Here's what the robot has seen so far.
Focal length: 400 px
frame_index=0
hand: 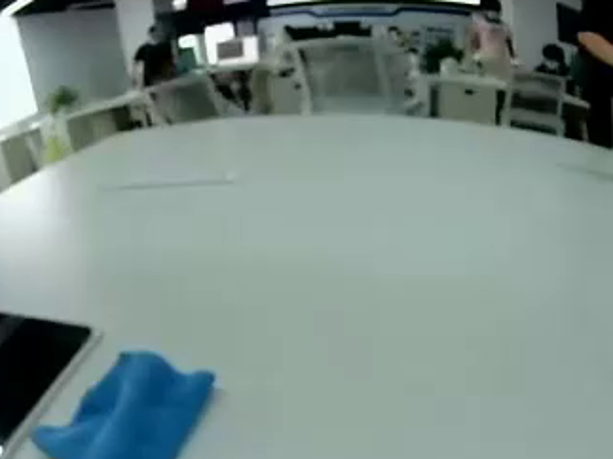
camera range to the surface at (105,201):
63.2cm
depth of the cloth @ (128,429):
19.2cm
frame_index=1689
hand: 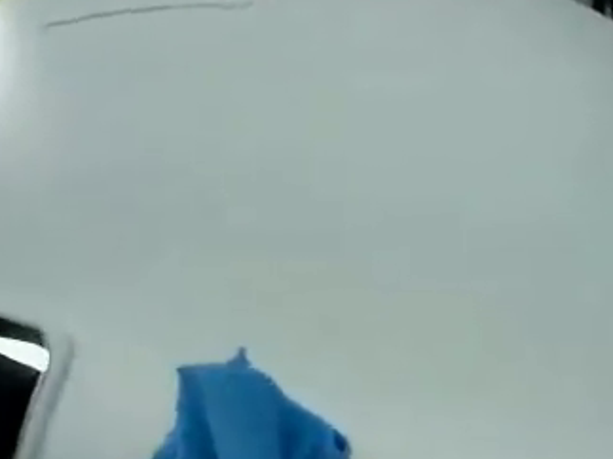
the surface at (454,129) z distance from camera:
23.6cm
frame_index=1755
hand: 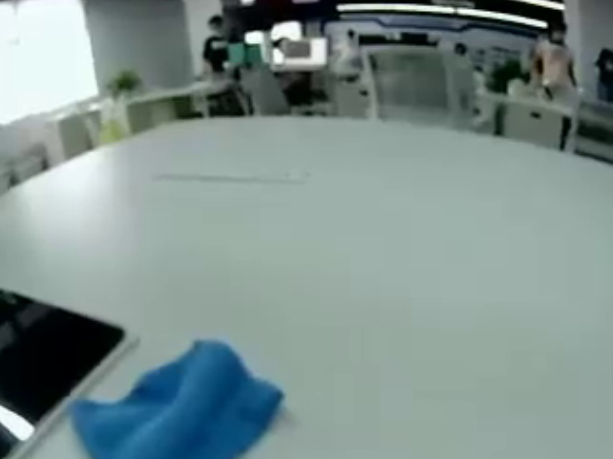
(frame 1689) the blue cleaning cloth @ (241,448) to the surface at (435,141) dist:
19.6cm
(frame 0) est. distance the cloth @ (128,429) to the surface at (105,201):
53.0cm
